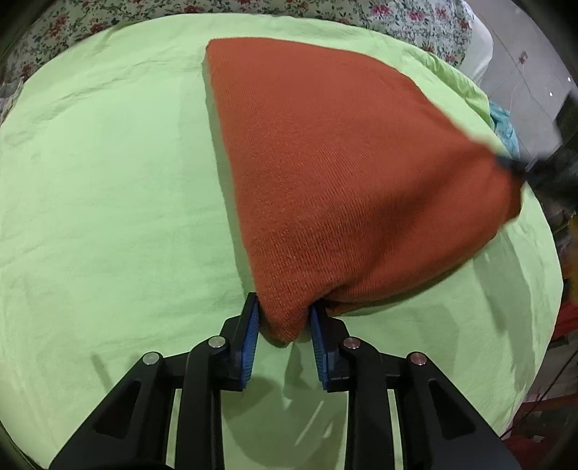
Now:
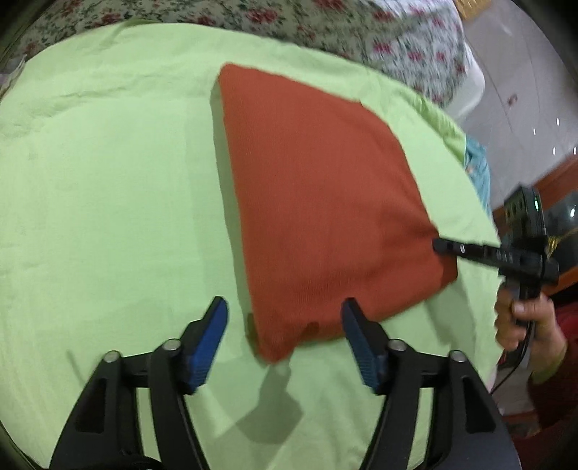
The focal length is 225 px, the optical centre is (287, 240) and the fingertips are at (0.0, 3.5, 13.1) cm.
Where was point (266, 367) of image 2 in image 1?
[285, 345]
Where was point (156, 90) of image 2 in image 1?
[149, 73]
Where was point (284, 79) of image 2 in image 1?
[275, 41]
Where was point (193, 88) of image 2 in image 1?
[187, 64]
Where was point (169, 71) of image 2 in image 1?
[161, 55]
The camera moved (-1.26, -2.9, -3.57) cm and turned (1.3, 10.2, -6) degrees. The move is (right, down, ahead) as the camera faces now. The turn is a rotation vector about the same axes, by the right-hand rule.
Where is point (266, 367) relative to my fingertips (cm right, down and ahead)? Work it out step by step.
Match in image 1: (285, 345)
Lens distortion: significant, but it mostly cancels in the depth
Without the rotation = (285, 345) rotated by (-1.3, -10.2, 6) degrees = (233, 351)
Parallax in x = 233 - 266 = -33 px
Pixels from centre = 233 - 287 = -54 px
Depth = (focal length · move right - pixels from centre · move ahead) / parallax = (225 · (-1.26) - (-54) · (-3.57)) / (-33) = (-283.5 - 192.78) / (-33) = -476.28 / (-33) = 14.4 cm
Right of the camera ≈ -1.6 cm
Down from the camera ≈ 9.1 cm
Offset = (right, down, depth) - fingertips = (-1.6, 9.1, 14.4) - (0.0, 3.5, 13.1) = (-1.6, 5.6, 1.3) cm
Between the fingers? no
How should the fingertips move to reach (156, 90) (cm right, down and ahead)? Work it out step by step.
Match in image 1: (149, 73)
Lens distortion: too large to triangulate
Depth by eye ≈ 16.6 cm
Right of the camera ≈ -13.8 cm
Down from the camera ≈ -15.8 cm
Offset = (right, down, depth) - fingertips = (-13.8, -15.8, 16.6) - (0.0, 3.5, 13.1) = (-13.8, -19.3, 3.5) cm
Between the fingers? no
